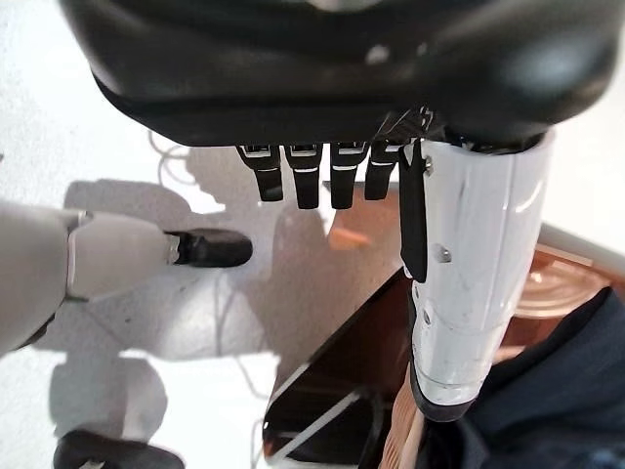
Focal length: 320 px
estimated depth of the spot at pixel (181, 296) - 48 centimetres
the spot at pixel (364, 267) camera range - 56 centimetres
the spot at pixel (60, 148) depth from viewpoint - 44 centimetres
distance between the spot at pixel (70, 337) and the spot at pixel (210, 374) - 20 centimetres
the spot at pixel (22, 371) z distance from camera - 43 centimetres
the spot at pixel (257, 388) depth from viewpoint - 51 centimetres
